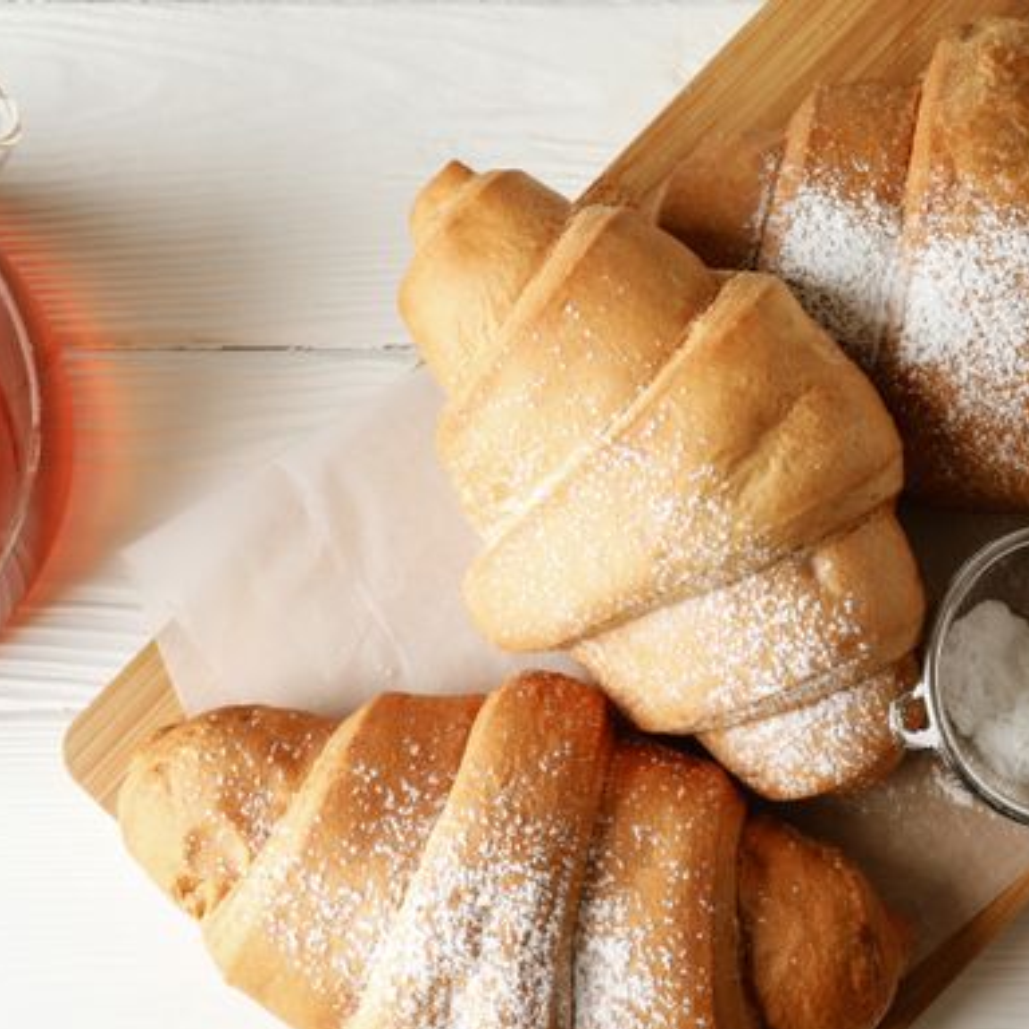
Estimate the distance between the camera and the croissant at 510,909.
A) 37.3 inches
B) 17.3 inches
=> B
